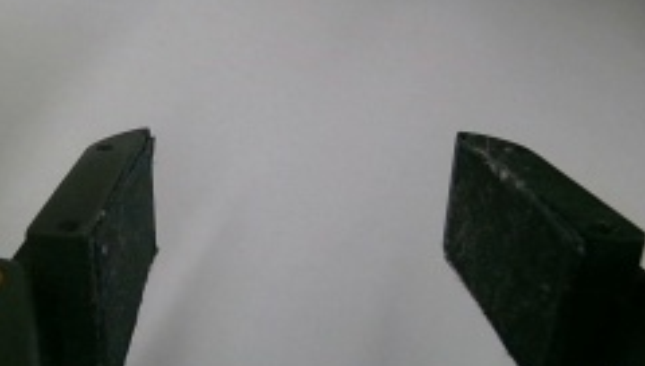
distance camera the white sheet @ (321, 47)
It's about 23 cm away.
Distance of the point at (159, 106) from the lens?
It's 19 cm away.
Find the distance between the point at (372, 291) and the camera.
About 19 cm from the camera.
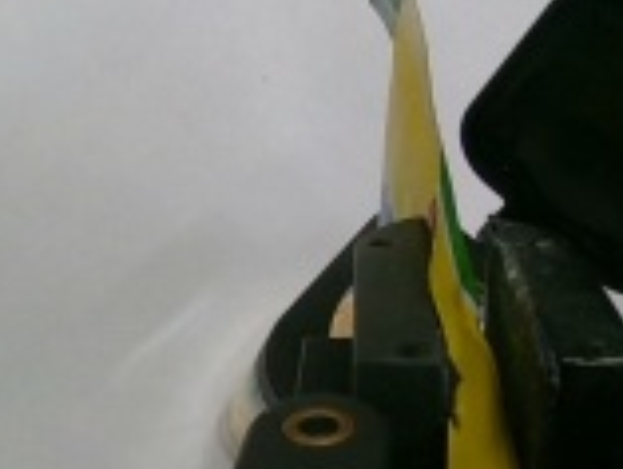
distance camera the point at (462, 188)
It's about 35 cm away.
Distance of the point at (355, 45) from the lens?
It's 36 cm away.
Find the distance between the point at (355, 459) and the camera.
About 7 cm from the camera.
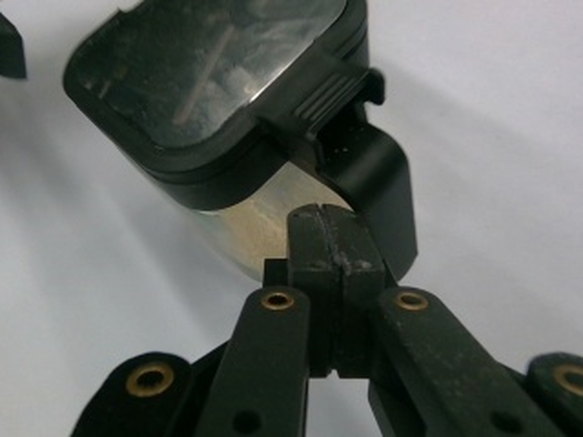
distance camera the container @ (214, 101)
It's about 9 cm away.
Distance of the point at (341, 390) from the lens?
It's 14 cm away.
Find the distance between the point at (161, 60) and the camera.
About 11 cm from the camera.
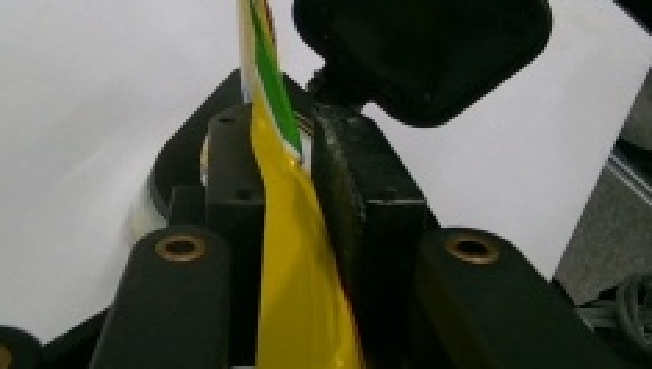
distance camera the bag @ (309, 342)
It's about 8 cm away.
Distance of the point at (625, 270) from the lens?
It's 131 cm away.
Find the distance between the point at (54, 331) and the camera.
About 24 cm from the camera.
